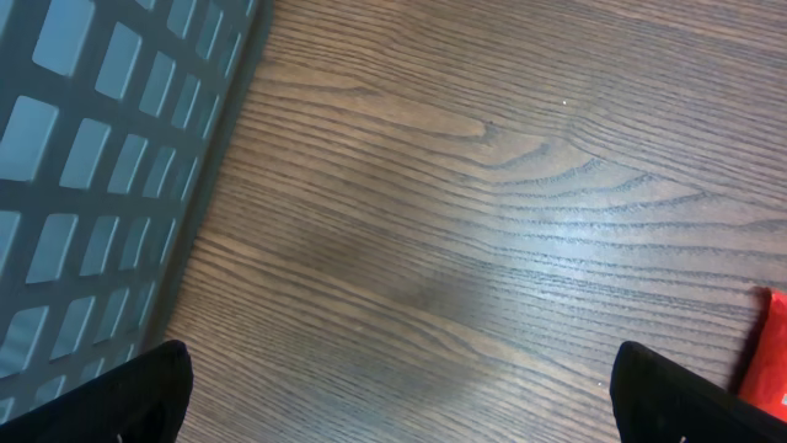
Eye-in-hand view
To slide the grey basket at pixel (x=124, y=84) toward the centre of the photo, which side of it should you push on, left or right?
left
If the image were rotated 180 degrees, which side would the crinkled orange plastic packet at pixel (x=764, y=389) be on, right or left?
left
For someone facing the lens head-on, which arm, right or left, would have to reach across their body to touch the grey basket at pixel (x=124, y=84)?
left
Suppose the planner flips the frame vertically. Which side, right or left, holds the crinkled orange plastic packet at pixel (x=764, y=389)?
right
